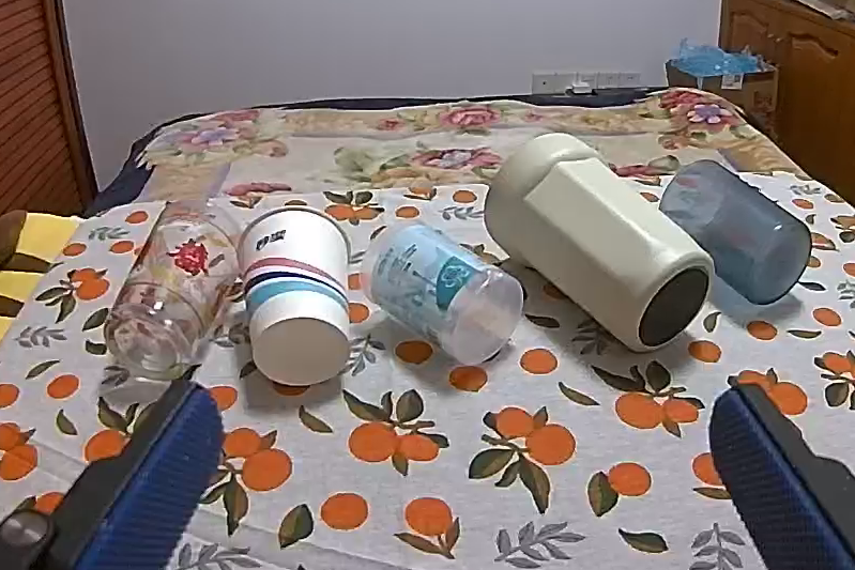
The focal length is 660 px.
Operator: Is the white paper cup @ [296, 296]'s width bigger than 3.9cm? Answer yes or no.
Robot: yes
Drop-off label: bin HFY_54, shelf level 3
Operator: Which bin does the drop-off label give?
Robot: The label gives bin HFY_54.
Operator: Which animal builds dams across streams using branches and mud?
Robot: A beaver
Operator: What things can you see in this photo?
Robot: There are five cups or containers lying on a fruit-print cloth, a floral cover, two gripper jaws, a wall socket strip, a cardboard box and some wooden furniture.
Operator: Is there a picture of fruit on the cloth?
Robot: Yes, the cloth is printed with orange fruit and leaves.
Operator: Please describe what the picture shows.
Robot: A gripper with two blue and black jaws faces a row of five cups and containers lying on their sides on a white cloth with an orange fruit print.
